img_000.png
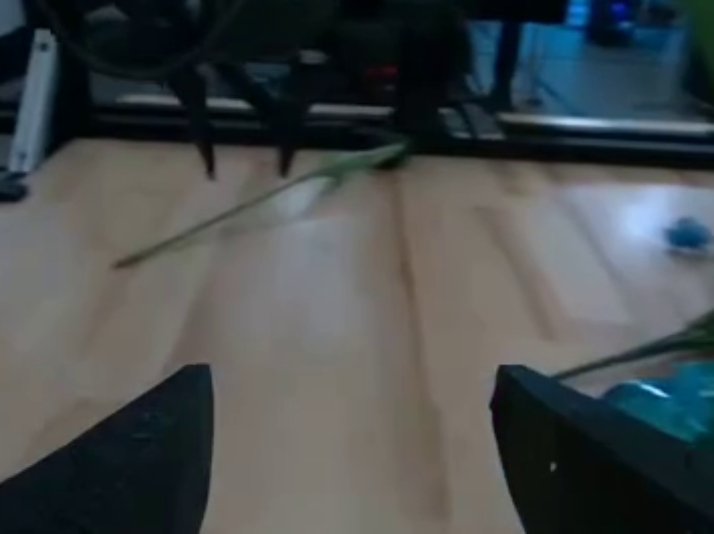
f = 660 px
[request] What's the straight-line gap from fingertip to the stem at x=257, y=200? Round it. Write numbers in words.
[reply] forty-four centimetres
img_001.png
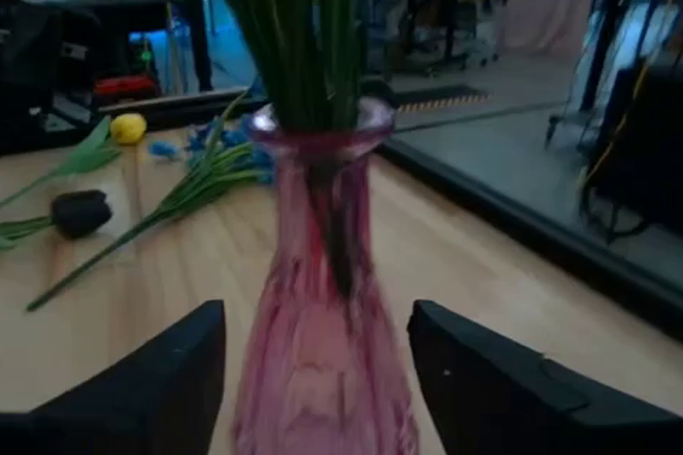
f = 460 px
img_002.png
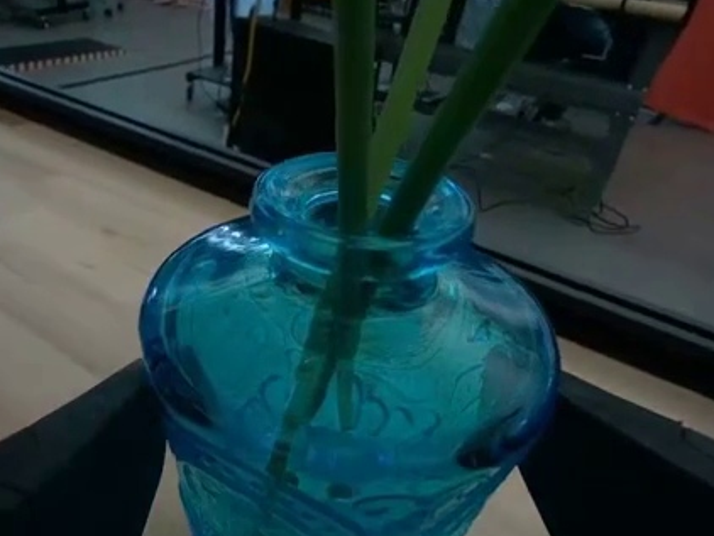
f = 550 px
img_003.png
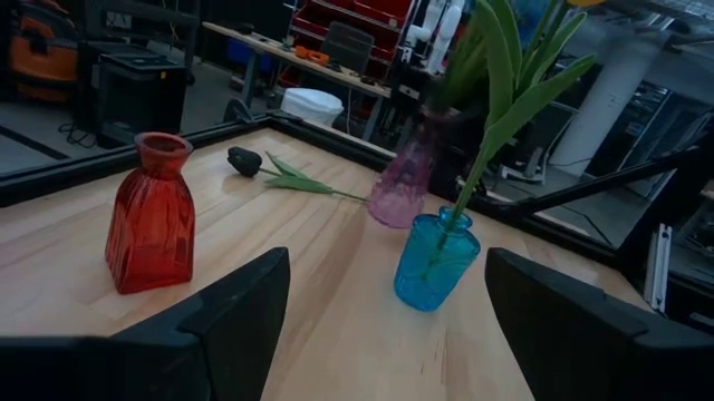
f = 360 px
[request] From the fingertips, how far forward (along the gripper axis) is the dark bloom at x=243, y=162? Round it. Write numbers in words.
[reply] thirty-eight centimetres
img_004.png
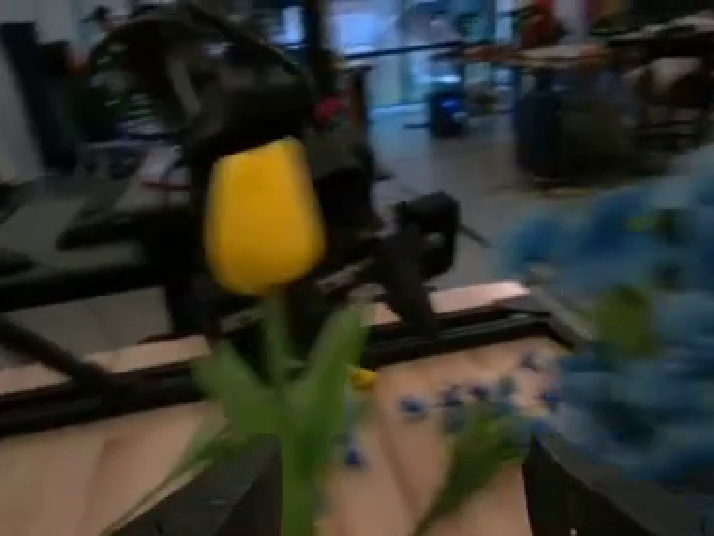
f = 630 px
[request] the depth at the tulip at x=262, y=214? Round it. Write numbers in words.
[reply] twenty-two centimetres
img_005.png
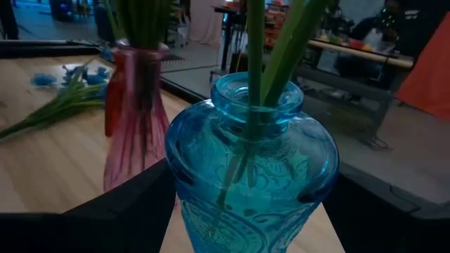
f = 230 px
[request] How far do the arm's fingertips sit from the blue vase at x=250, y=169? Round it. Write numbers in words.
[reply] three centimetres
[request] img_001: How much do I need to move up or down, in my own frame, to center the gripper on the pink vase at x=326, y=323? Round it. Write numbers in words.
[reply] down by one centimetre
